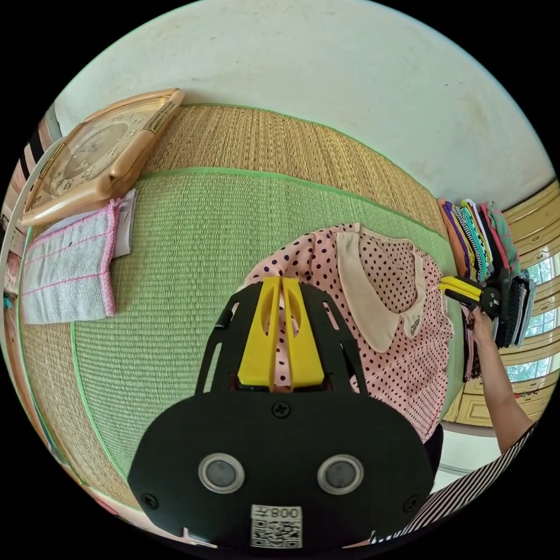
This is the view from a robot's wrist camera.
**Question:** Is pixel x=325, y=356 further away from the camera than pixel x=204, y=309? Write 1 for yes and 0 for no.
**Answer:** 0

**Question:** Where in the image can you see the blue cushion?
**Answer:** There isn't a blue cushion in this view.

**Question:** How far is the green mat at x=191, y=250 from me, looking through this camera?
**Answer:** Close to 21.9 centimetres.

